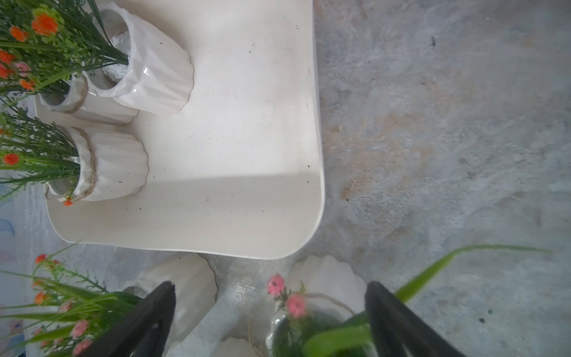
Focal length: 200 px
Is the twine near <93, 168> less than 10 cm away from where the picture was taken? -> nope
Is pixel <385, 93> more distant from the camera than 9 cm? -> yep
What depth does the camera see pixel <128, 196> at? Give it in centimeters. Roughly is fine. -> 30
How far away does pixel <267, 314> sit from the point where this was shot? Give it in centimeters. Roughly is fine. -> 24
